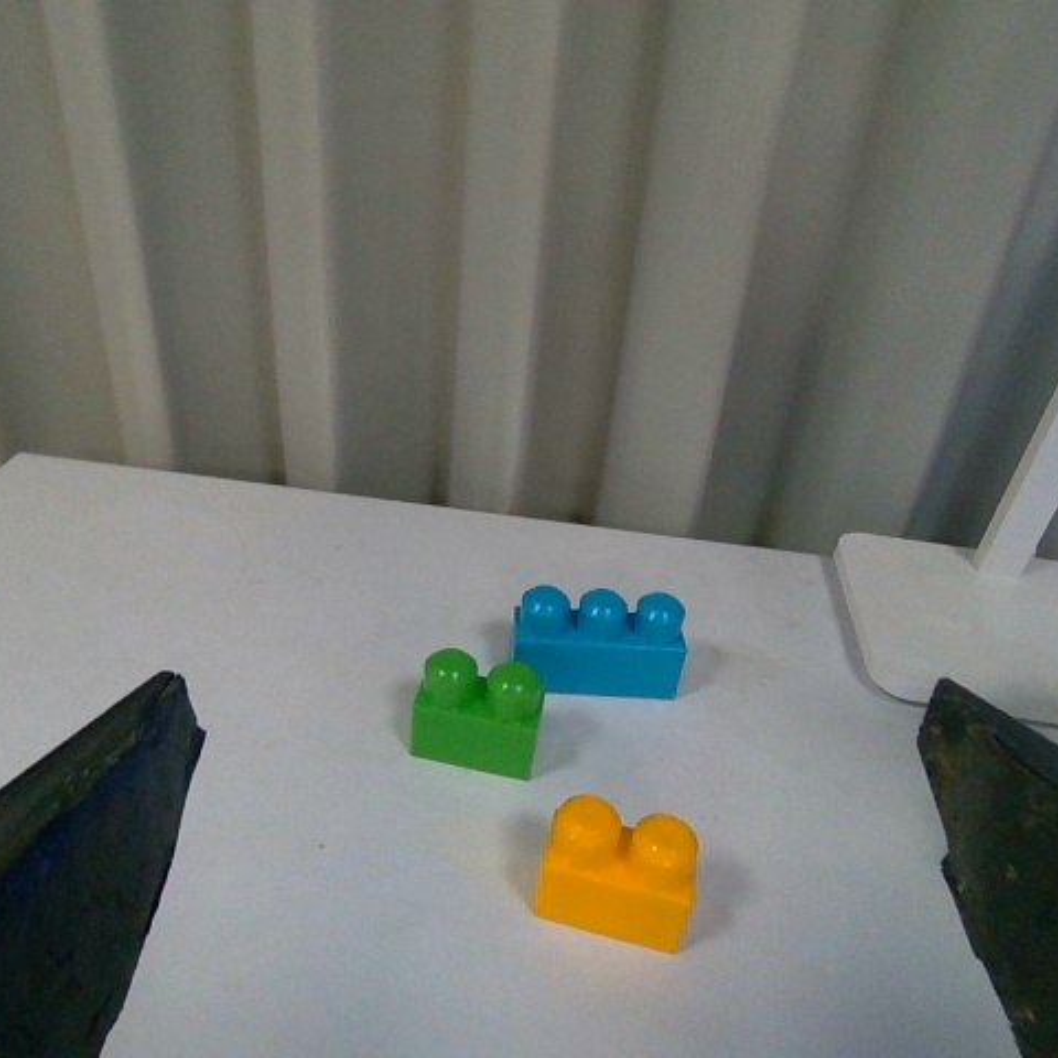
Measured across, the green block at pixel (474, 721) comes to 6.4 cm.
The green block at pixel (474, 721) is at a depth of 43.6 cm.
